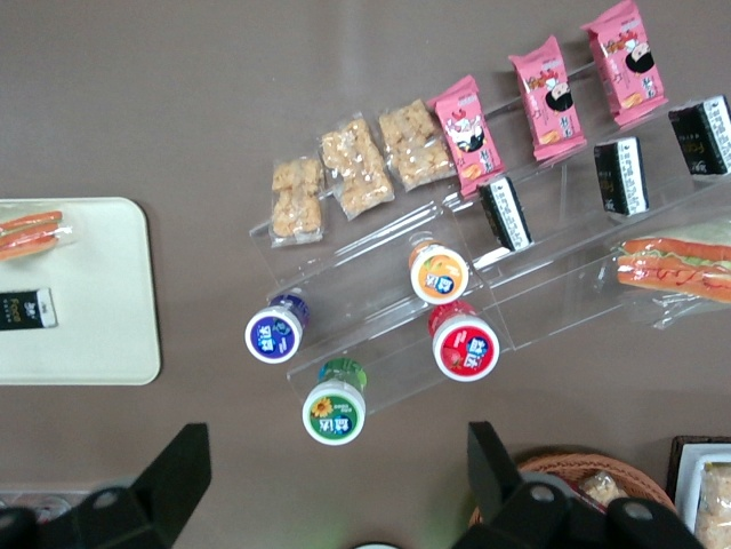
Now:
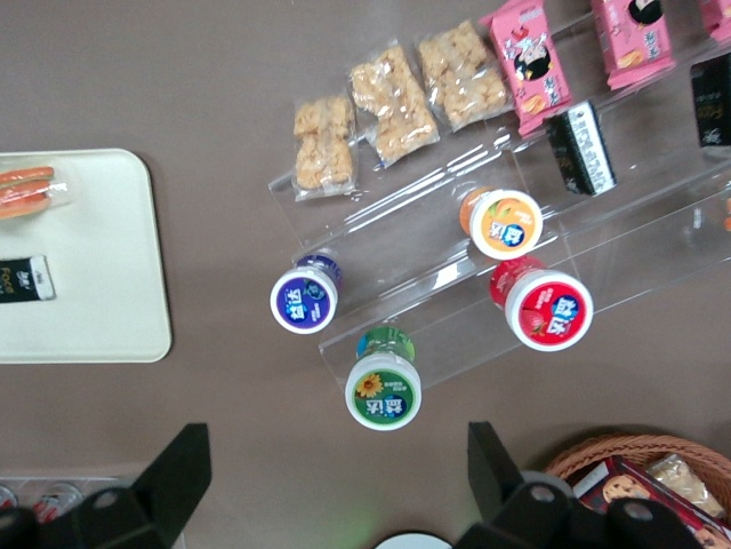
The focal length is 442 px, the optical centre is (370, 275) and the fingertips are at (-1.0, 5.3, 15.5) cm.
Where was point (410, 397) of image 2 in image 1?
[355, 417]
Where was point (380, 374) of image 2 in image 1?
[330, 398]
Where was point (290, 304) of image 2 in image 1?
[261, 338]
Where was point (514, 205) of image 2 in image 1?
[445, 260]
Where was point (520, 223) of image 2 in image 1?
[450, 275]
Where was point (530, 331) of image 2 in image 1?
[450, 364]
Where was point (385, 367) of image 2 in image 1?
[334, 393]
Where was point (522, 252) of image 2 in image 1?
[452, 298]
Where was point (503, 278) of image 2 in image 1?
[435, 320]
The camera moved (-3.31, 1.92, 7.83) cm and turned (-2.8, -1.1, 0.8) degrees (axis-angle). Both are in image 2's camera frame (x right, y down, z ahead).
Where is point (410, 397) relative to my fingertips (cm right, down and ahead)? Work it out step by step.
Same point in image 1: (355, 417)
Lens distortion: small
With the camera's turn undone = (355, 417) rotated by (2.8, 1.1, -0.8) degrees = (365, 394)
Shift in x = 365 - 410 = -45 px
Pixels from centre = 365 - 370 = -5 px
Depth = (focal length * move right - pixels from centre * move ahead) / shift = (442 * (-3.31) - (-5) * 7.83) / (-45) = (-1463.02 - (-39.15)) / (-45) = -1423.87 / (-45) = 31.6 cm
Right of the camera = (x - centre x) * depth / focal length = (410 - 370) * 31.6 / 442 = 2.9 cm
Down from the camera = (y - centre y) * depth / focal length = (397 - 275) * 31.6 / 442 = 8.7 cm
Offset = (right, down, depth) - fingertips = (2.9, 8.7, 31.6) - (-1.0, 5.3, 15.5) = (3.9, 3.4, 16.1) cm
Between the fingers? no
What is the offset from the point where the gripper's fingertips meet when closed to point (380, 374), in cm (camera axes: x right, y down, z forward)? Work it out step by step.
Same point in image 1: (330, 398)
Lens distortion: small
With the camera's turn undone = (330, 398) rotated by (2.8, 1.1, -0.8) degrees = (341, 375)
Shift in x = 341 - 380 = -39 px
Pixels from centre = 341 - 370 = -29 px
Depth = (focal length * move right - pixels from centre * move ahead) / shift = (442 * (-3.31) - (-29) * 7.83) / (-39) = (-1463.02 - (-227.07)) / (-39) = -1235.95 / (-39) = 31.7 cm
Right of the camera = (x - centre x) * depth / focal length = (380 - 370) * 31.7 / 442 = 0.7 cm
Down from the camera = (y - centre y) * depth / focal length = (374 - 275) * 31.7 / 442 = 7.1 cm
Offset = (right, down, depth) - fingertips = (0.7, 7.1, 31.7) - (-1.0, 5.3, 15.5) = (1.7, 1.8, 16.2) cm
Between the fingers? no
